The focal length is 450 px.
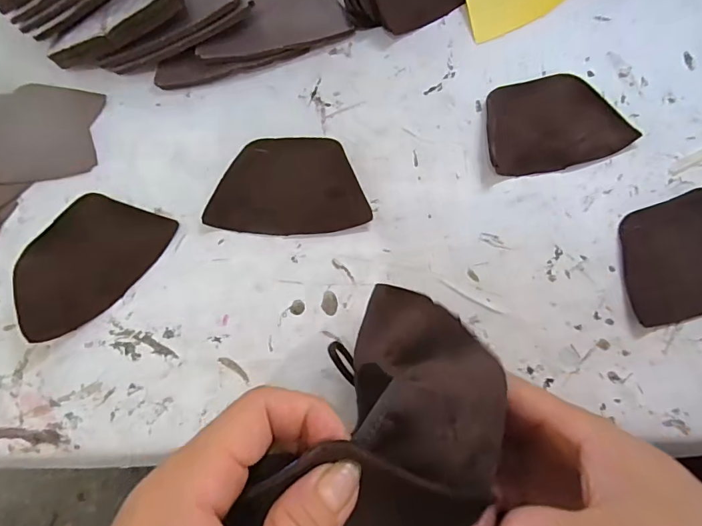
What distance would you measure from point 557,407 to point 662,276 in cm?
14.6

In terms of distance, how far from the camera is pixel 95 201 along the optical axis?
0.322m

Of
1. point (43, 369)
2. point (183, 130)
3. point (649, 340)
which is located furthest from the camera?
point (183, 130)

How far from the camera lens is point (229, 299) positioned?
0.301m

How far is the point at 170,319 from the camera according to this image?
0.302 m

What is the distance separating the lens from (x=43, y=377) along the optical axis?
29.8 cm

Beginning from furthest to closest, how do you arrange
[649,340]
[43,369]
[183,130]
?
1. [183,130]
2. [43,369]
3. [649,340]

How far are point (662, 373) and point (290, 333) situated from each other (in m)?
0.225

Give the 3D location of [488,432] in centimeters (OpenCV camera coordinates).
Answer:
(5.6, 6.8, 18.6)

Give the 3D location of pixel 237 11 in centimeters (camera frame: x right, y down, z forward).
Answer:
(-8.4, -18.6, 32.9)

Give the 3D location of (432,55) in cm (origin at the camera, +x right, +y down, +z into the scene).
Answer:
(6.4, -16.2, 34.2)

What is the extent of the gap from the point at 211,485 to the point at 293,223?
0.622 feet

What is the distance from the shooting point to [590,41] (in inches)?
13.11

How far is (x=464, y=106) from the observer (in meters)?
0.328

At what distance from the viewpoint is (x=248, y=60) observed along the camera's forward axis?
346 millimetres

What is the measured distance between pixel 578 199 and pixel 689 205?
69 mm

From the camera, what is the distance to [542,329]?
0.914ft

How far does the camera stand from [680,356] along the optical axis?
26.7cm

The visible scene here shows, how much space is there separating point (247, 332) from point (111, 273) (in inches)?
3.86

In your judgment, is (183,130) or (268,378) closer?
(268,378)

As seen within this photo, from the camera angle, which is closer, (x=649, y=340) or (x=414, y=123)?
(x=649, y=340)

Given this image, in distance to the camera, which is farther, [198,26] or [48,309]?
[198,26]

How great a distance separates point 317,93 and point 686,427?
1.054 feet
